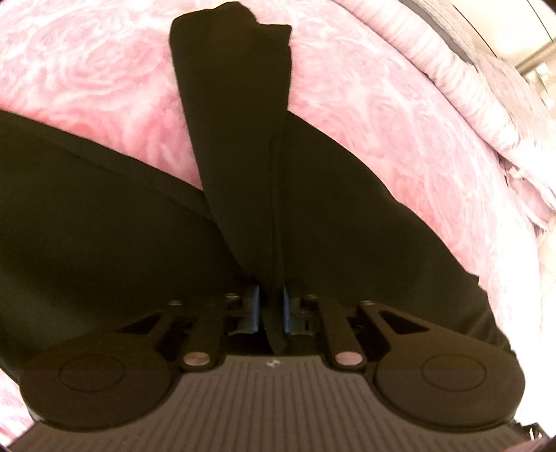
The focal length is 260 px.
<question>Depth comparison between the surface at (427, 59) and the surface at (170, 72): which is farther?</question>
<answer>the surface at (427, 59)</answer>
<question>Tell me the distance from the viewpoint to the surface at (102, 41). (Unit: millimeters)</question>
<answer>about 171 millimeters</answer>
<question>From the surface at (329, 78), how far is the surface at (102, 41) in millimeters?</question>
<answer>about 276 millimeters</answer>
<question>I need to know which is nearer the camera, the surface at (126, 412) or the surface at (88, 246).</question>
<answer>the surface at (126, 412)</answer>
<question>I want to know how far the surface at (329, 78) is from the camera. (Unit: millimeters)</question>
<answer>about 293 millimeters</answer>
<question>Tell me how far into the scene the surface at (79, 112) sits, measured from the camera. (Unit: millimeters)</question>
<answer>about 148 millimeters</answer>
